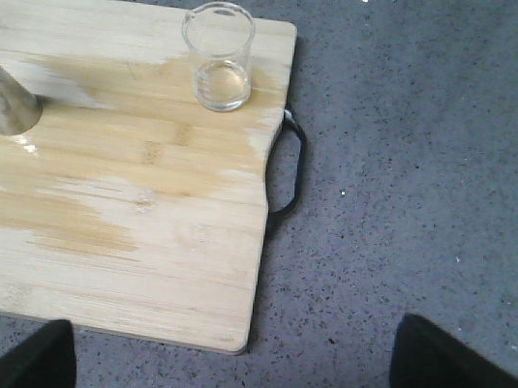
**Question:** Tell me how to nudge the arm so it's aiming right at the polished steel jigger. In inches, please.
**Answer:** 6.3 left / 1.0 up

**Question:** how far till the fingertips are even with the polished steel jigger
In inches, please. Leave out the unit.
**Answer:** 9.8

